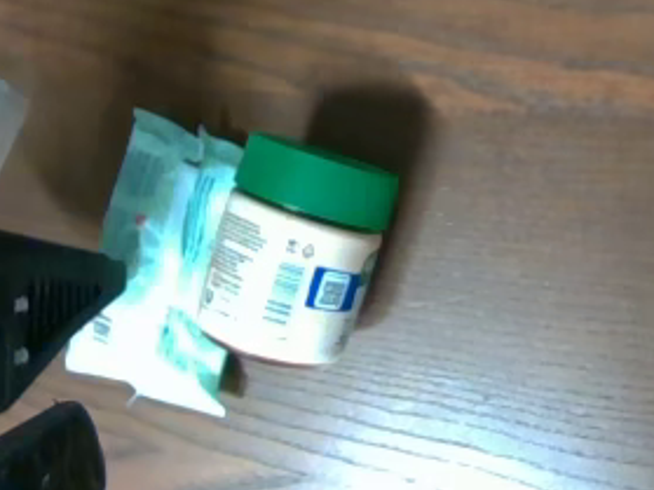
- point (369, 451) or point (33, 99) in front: Point (369, 451).
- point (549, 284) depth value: 12.7 inches.
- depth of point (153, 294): 14.5 inches.
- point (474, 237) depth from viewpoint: 13.2 inches.
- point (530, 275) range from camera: 12.9 inches.
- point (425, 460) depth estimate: 13.7 inches.
